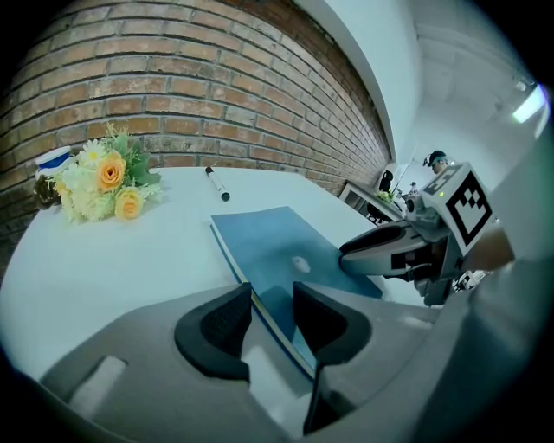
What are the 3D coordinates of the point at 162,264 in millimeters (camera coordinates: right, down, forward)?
(-111, 45, 102)

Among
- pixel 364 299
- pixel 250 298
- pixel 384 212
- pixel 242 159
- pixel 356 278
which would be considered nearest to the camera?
pixel 364 299

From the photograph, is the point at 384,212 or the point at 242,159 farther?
the point at 384,212

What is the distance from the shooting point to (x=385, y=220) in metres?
2.02

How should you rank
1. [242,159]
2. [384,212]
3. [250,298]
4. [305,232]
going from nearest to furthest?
1. [250,298]
2. [305,232]
3. [242,159]
4. [384,212]

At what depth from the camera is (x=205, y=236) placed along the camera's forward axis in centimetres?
14.9

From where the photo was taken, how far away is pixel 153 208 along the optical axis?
0.493 ft

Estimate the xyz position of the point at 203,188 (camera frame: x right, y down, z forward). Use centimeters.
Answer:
(-13.9, -6.2, 23.7)

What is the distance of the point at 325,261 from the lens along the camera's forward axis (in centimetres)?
15.8

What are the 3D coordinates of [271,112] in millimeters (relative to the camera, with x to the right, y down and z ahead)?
(-11, -417, 429)

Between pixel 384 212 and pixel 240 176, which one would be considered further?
pixel 384 212

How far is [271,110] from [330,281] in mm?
578

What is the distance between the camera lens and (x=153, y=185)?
5.71 inches

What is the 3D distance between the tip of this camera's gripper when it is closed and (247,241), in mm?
64

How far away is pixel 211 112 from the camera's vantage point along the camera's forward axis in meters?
0.32

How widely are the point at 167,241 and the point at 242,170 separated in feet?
1.06

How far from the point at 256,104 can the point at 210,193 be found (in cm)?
40.0

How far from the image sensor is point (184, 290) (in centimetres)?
9.4

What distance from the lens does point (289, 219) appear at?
0.710 feet

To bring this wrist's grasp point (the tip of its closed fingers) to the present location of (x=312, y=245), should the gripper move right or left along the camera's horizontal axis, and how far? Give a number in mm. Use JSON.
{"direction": "right", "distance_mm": 45}

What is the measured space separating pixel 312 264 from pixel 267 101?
1.819 ft

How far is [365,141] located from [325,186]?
63.9 cm

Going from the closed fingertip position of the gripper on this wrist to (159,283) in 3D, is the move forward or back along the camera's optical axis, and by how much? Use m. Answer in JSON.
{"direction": "back", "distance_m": 0.022}

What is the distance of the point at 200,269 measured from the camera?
0.12 metres

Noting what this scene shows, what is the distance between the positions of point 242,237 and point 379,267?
0.530 feet

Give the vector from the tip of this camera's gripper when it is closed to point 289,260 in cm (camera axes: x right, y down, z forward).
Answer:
(1.0, -0.6, 3.7)

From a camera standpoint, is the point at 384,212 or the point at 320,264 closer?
the point at 320,264
